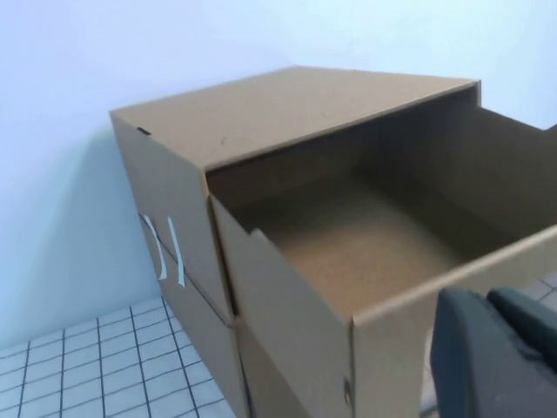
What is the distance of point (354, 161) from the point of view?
660 millimetres

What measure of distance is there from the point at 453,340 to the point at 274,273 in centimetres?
22.4

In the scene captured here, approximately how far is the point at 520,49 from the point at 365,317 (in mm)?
694

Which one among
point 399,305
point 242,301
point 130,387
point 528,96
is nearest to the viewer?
point 399,305

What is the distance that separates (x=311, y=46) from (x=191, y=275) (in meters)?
0.354

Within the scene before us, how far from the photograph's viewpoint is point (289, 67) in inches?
26.94

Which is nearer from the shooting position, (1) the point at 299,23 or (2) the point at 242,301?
(2) the point at 242,301

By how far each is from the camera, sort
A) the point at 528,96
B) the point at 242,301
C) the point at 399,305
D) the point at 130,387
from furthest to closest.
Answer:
the point at 528,96, the point at 130,387, the point at 242,301, the point at 399,305

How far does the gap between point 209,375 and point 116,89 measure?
348 mm

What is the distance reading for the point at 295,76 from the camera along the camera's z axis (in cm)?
62.4

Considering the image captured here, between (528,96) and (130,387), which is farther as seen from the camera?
(528,96)

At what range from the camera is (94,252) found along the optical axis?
2.289 ft

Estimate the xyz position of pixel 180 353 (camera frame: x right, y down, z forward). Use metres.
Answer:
(-0.120, 0.167, 0.639)

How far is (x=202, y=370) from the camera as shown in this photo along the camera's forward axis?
600 millimetres

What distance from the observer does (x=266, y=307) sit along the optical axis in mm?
359

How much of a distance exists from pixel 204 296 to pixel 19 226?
29.9 centimetres

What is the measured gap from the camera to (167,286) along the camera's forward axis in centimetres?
67.3

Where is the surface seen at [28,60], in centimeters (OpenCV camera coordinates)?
(-27.6, -16.8, 58.4)

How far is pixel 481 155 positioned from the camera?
0.498m

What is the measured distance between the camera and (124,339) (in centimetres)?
69.1

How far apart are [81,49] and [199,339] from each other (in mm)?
350

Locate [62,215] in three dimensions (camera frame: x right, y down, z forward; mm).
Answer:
(-271, 2, 663)

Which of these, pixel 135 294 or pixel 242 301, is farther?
pixel 135 294
